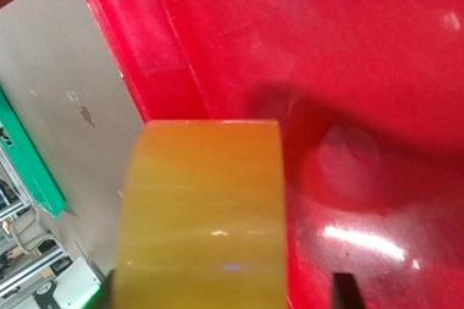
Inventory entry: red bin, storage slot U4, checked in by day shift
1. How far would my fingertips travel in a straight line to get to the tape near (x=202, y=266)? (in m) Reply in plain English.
Distance is 0.043 meters.
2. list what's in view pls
A blurry yellow-orange object up close, a glossy red surface, a grey surface, a green strip-like piece, and some metal framing and equipment at the lower left.
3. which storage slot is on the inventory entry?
Slot U4
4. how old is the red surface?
The photo can't tell me how old it is.
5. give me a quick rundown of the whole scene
A blurry yellow-orange object sits right in front of the camera, with a shiny red surface filling most of the right side. To the left there's a grey surface with a green piece at the edge, and some metal framing and equipment in the lower corner.
